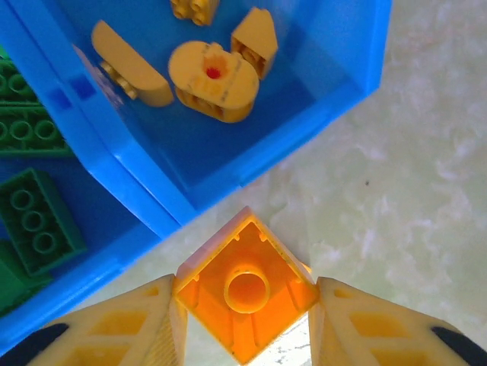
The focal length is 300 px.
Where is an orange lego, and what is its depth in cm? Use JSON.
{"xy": [245, 293], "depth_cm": 8.5}
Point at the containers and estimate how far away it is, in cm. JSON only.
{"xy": [251, 164], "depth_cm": 17.9}
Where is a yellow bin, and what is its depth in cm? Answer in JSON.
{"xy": [319, 76], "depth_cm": 21.8}
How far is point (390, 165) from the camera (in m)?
0.244
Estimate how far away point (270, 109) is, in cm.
23.9
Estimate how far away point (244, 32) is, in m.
0.211
